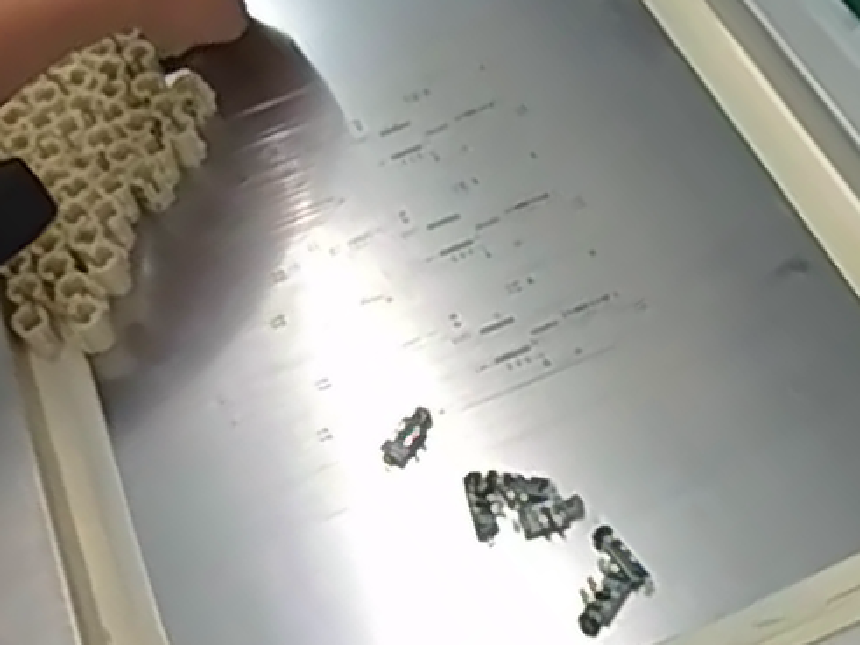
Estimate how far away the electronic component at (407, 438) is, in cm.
45.7
